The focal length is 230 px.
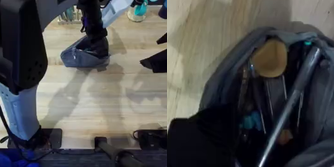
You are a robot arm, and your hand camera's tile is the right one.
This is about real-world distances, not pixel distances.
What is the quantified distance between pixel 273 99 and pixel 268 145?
0.160 feet

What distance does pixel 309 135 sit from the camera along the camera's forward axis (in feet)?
0.794

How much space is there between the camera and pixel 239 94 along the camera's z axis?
243mm

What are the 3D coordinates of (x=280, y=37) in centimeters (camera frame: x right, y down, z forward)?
(2.9, -4.4, 22.9)

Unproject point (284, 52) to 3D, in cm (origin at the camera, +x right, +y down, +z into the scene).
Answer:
(3.2, -3.0, 22.7)

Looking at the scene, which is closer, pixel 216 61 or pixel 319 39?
pixel 319 39

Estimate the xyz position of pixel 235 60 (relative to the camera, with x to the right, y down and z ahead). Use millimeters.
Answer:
(-15, -22, 224)

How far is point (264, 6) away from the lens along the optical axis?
24.3 cm

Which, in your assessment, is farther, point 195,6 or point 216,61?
point 216,61

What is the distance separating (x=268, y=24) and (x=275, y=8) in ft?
0.056

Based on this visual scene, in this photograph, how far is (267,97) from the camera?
0.786 feet

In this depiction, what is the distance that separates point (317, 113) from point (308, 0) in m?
0.116

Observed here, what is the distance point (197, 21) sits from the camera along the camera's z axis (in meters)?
0.242

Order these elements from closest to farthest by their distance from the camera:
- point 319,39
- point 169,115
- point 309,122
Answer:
point 319,39
point 309,122
point 169,115

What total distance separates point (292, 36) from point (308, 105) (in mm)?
72

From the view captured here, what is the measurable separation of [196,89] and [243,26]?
9.0 centimetres

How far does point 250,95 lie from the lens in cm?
24.6

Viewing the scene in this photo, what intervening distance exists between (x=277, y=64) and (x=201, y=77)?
0.300ft

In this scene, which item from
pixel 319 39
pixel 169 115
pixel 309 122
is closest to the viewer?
pixel 319 39

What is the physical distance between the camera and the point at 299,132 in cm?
25.2

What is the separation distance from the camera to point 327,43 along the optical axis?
21.4cm

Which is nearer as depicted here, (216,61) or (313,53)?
(313,53)

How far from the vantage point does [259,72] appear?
232mm
